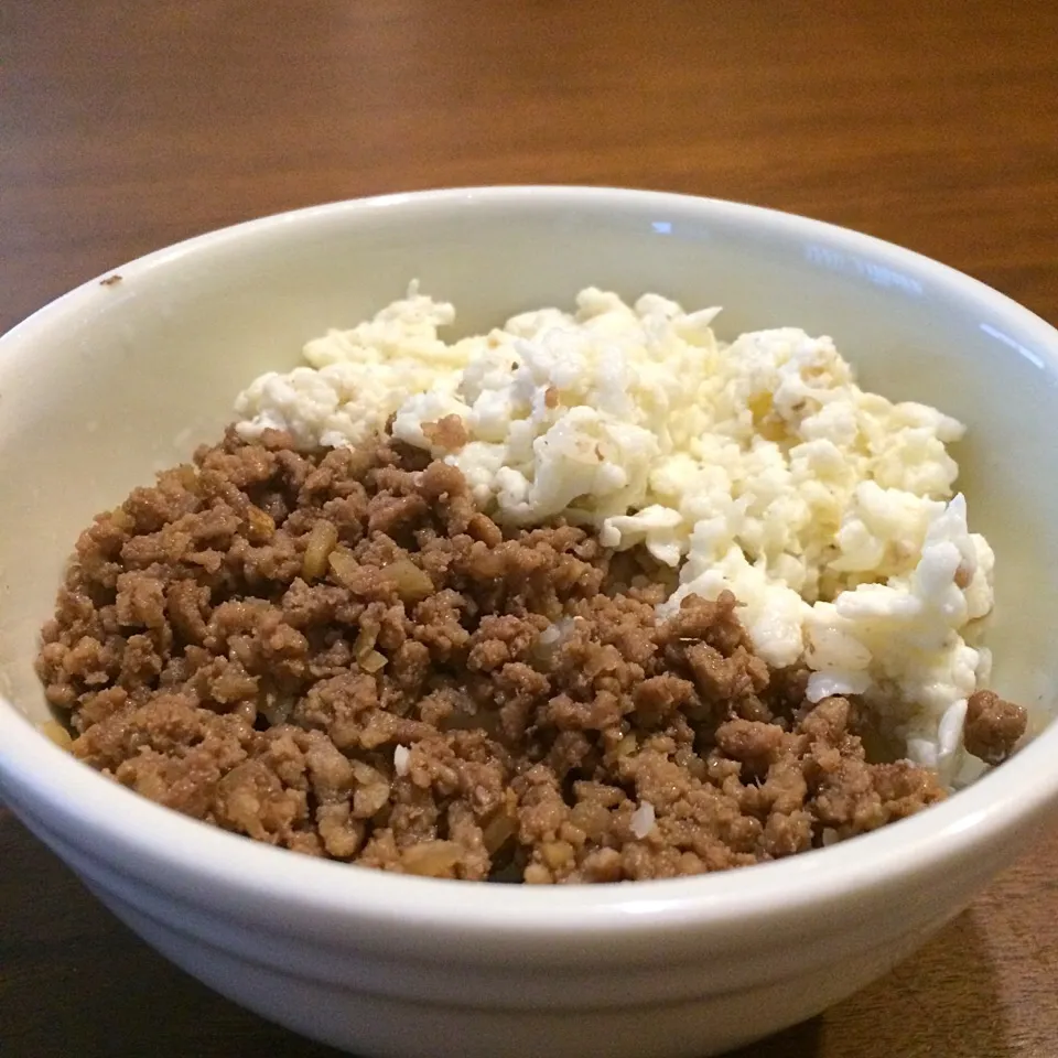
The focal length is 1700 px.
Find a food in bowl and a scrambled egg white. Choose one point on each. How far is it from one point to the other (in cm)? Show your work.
Food in bowl: pixel (541, 606), depth ≈ 20.2 cm
Scrambled egg white: pixel (693, 474), depth ≈ 21.8 cm
Gap across the image ≈ 2.6 cm
Depth gap = 21.8 - 20.2 = 1.6 cm
Distance = sqrt(gap across the image^2 + depth gap^2) = sqrt(2.6^2 + 1.6^2) = 3.1 cm
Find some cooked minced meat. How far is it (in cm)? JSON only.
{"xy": [435, 681], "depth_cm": 20.0}
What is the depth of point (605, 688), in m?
0.190
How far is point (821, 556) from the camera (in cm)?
21.6
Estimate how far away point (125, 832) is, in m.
0.156
